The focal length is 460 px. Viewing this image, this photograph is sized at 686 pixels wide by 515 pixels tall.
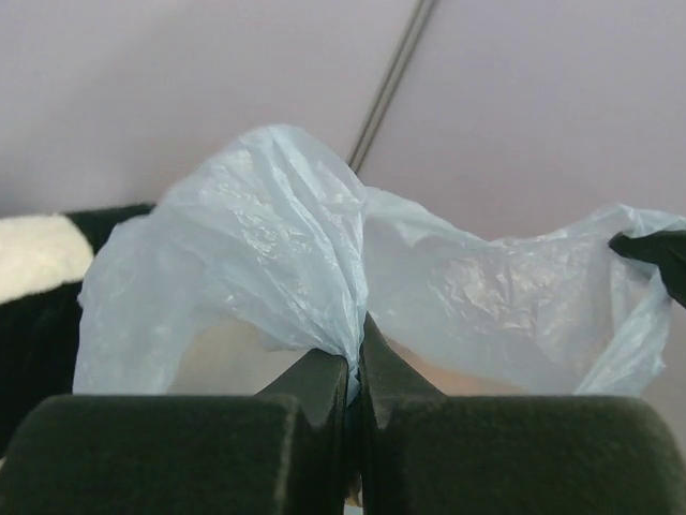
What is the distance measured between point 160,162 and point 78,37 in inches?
8.95

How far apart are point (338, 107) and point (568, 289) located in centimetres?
71.0

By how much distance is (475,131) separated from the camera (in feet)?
2.823

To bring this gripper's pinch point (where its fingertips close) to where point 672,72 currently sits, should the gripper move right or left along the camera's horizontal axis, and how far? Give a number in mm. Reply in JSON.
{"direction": "right", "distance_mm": 459}

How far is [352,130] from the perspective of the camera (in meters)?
1.013

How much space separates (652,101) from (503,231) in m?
0.313

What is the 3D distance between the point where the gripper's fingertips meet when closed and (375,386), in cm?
6.4

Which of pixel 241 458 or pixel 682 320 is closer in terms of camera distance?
pixel 241 458

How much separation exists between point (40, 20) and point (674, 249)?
668mm

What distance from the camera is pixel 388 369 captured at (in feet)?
0.315

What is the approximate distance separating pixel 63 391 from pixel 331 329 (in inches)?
18.44

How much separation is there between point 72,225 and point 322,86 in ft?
1.645

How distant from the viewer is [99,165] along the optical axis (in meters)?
0.699

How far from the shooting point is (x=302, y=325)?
0.119 meters

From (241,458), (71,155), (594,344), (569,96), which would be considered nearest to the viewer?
(241,458)

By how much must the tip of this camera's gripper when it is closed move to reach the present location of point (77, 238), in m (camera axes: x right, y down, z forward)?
(-0.321, -0.042, 0.411)

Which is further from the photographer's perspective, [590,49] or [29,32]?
[590,49]

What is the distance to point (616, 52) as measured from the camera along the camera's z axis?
671 mm

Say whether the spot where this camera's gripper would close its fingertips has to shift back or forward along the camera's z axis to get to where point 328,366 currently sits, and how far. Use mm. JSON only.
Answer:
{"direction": "back", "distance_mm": 51}

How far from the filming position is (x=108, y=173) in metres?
0.718

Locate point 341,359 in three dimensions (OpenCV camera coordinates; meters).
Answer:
(0.000, 0.023, 0.103)

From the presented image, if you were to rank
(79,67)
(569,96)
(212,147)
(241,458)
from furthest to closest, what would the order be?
(212,147), (569,96), (79,67), (241,458)

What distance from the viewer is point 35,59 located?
0.556 meters

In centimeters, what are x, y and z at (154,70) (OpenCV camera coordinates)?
(-26.3, -26.2, 65.4)

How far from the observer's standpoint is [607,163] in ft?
2.340

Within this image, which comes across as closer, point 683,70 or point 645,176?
point 683,70

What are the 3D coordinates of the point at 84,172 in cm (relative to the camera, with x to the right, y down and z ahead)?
(-38.2, -12.6, 69.2)
